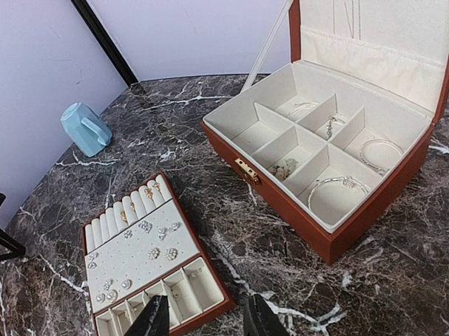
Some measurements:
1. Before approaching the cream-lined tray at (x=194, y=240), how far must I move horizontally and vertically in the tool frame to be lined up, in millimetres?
12 millimetres left; 84 millimetres down.
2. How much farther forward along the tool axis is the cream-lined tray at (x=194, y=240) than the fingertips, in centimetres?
14.5 centimetres.
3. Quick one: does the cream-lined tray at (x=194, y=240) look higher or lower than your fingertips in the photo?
Higher.
